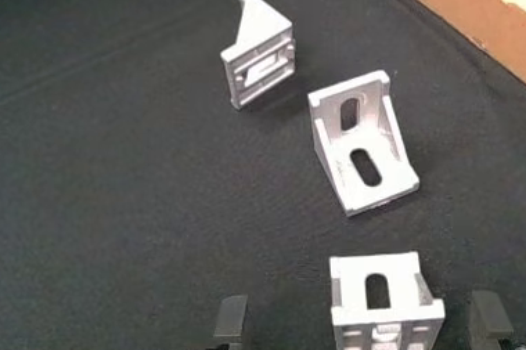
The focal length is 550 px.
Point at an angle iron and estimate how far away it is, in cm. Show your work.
Location: (388, 311)
Endpoints: (331, 312), (442, 304)
Size in pixels = sqrt((442 - 331)^2 + (312 - 304)^2) = 111 px
Physical size ≈ 3.5 cm
Depth = focal length * physical size / size in pixels = 550 * 3.5 / 111 = 17.3 cm
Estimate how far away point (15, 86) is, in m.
0.296
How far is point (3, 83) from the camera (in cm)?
29.8
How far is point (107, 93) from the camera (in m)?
0.289
